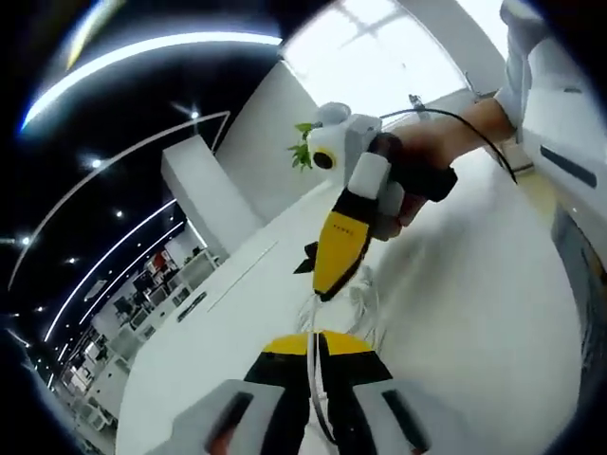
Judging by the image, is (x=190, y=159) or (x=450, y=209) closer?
(x=450, y=209)

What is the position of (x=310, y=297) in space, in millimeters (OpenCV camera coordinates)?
(-3, 67, 224)

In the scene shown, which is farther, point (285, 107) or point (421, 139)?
point (285, 107)

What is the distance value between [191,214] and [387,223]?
315.7 cm

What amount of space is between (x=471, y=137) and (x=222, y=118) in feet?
12.11

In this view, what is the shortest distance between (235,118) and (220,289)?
3.27m

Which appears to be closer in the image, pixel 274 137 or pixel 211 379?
pixel 211 379

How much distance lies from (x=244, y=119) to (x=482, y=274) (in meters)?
3.45

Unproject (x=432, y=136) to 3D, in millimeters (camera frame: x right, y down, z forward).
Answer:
(106, -91, 138)

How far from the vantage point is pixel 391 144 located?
13.1cm

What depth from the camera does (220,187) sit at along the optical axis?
2624mm

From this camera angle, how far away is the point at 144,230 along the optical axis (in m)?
3.99

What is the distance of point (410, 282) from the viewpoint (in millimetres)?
148

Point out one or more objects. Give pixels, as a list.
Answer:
- blown-out window (379, 46)

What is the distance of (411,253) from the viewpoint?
0.18 meters

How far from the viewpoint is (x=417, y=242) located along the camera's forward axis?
0.608 feet

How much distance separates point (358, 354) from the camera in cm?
7.7

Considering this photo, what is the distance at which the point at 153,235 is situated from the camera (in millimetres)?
4192
